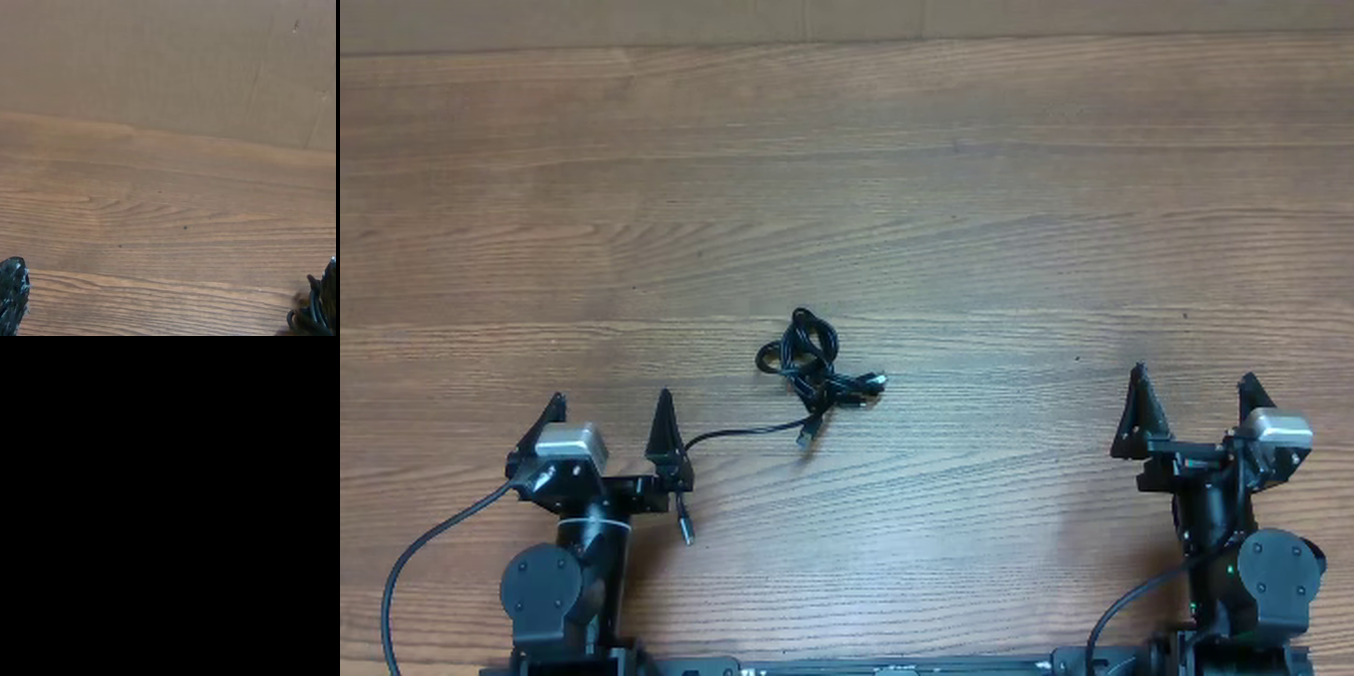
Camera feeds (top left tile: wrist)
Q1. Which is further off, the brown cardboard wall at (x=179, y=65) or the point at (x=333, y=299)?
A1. brown cardboard wall at (x=179, y=65)

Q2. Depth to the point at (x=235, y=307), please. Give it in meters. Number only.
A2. 0.280

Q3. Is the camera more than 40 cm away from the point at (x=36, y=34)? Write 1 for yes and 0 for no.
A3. 1

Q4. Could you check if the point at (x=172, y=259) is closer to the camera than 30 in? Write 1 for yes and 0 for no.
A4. 1

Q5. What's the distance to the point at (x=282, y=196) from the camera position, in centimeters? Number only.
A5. 45.6

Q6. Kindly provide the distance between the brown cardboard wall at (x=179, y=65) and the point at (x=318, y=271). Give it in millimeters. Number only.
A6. 409

